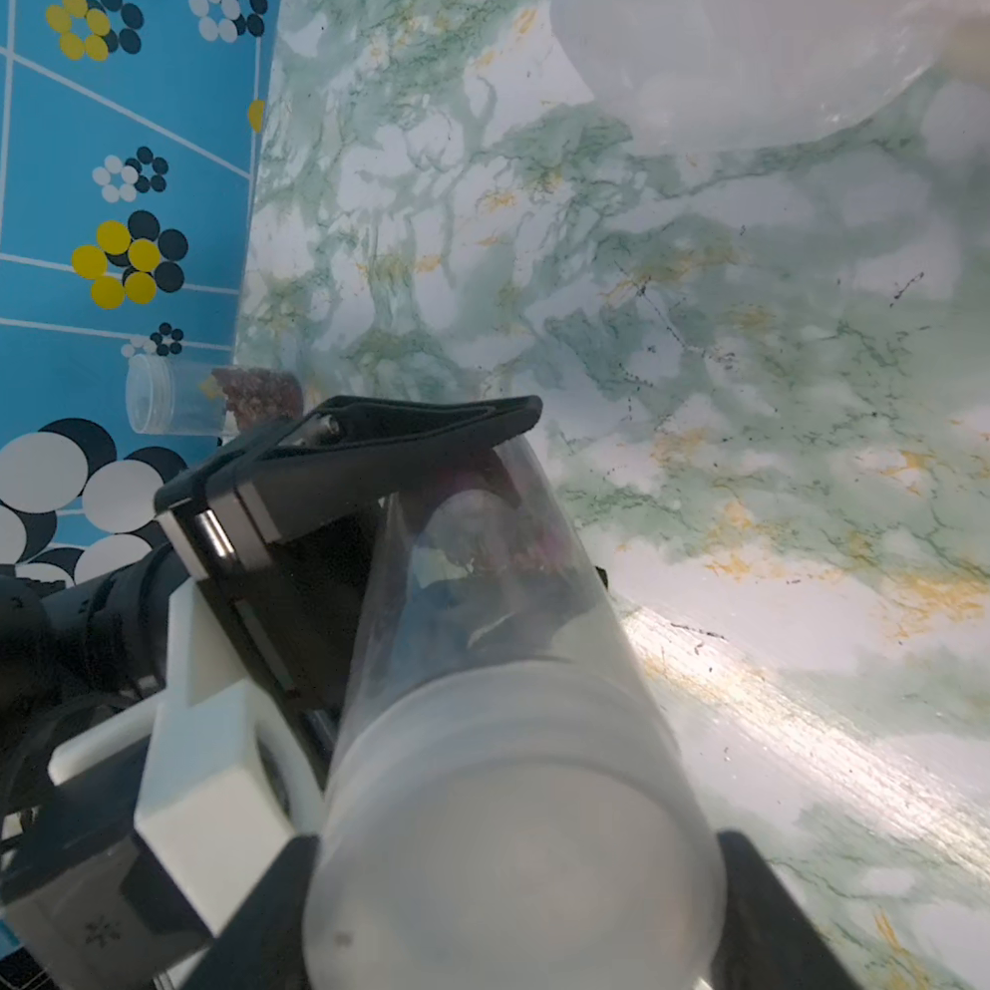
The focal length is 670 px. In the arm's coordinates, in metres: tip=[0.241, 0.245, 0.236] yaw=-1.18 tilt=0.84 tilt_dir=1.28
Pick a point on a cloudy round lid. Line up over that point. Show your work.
Cloudy round lid: pixel (491, 944)
Going straight down, the gripper lands at: (494, 875)
Offset right in the picture ≈ 0.009 m
Offset up in the picture ≈ 0.000 m
Picture right, in the arm's axes = (cos(yaw), sin(yaw)) = (cos(-1.18), sin(-1.18)) = (0.381, -0.925)
Picture up, in the arm's axes = (-sin(yaw), cos(yaw)) = (0.925, 0.381)
Move = offset right × picture right + offset up × picture up = 0.009 × (0.381, -0.925) + 0.000 × (0.925, 0.381) = (0.003, -0.008) m
Goal = tip + move = (0.241, 0.245) + (0.003, -0.008) = (0.244, 0.237) m
Distance to move = √(0.003² + (-0.008)²) = 0.009 m
Lined up before the move (within 0.02 m)? 0.009 < 0.02, so yes
